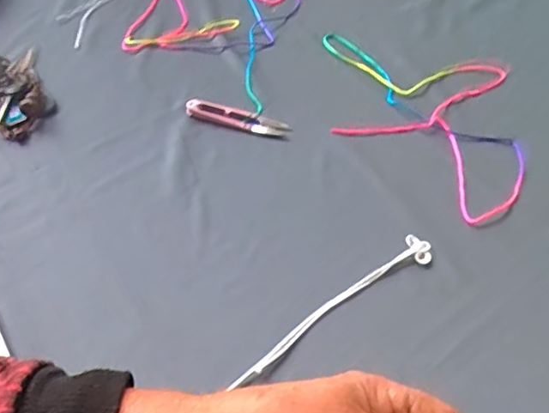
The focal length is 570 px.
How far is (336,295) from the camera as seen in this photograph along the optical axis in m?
0.43

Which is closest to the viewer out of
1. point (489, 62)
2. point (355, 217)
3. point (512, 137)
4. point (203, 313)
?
point (203, 313)

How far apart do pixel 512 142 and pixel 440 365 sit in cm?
25.5

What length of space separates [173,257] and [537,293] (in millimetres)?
288

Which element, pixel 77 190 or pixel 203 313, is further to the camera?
pixel 77 190

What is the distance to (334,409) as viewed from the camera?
0.799 feet

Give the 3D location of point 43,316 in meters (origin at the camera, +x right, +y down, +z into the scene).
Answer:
(-0.171, 0.081, 0.419)

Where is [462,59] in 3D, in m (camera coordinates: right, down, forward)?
(0.210, -0.164, 0.632)

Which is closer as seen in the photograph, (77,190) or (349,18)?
(77,190)

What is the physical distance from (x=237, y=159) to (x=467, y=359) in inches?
10.22

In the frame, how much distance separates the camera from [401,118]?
0.57 m

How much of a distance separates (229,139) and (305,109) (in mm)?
87

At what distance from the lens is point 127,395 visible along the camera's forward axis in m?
0.26

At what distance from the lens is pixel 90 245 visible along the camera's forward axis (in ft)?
1.50

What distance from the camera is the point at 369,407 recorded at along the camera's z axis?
25.2 centimetres

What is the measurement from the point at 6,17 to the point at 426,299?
1.861 ft

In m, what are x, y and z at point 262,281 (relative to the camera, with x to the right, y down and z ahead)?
(-0.010, 0.058, 0.441)

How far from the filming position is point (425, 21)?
2.224ft

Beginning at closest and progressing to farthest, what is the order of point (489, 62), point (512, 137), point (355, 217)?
point (355, 217) → point (512, 137) → point (489, 62)

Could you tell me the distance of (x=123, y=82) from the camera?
58.8 centimetres

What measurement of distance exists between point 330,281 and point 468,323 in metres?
0.11

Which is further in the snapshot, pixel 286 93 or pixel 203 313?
pixel 286 93

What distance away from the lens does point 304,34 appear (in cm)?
65.8
